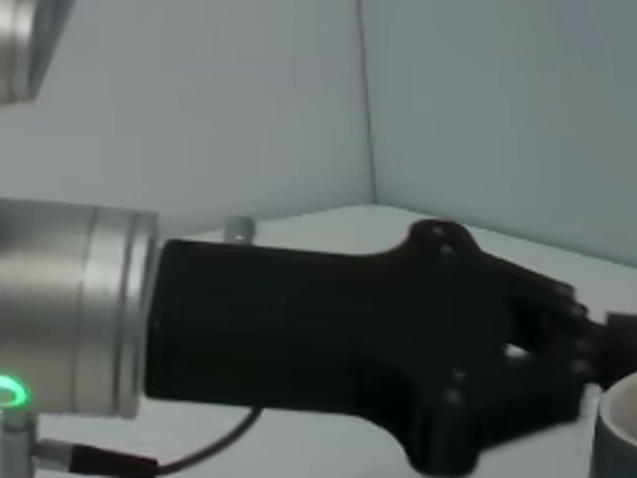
(1) Let me know the depth of the point at [33, 404]. No need to be exact.
Solution: From where the picture was taken, the point at [33, 404] is about 40 cm away.
(2) Give the depth of the point at [240, 120] relative to the camera. No need to be exact.
Solution: By my estimate, the point at [240, 120] is 98 cm from the camera.
(3) How far does the point at [85, 339] lie from the point of view of this shot? No need to be exact.
Solution: Seen from the camera, the point at [85, 339] lies at a depth of 39 cm.
(4) Distance of the point at [566, 384] from the lens? No need to be exact.
Solution: Relative to the camera, the point at [566, 384] sits at a depth of 39 cm.
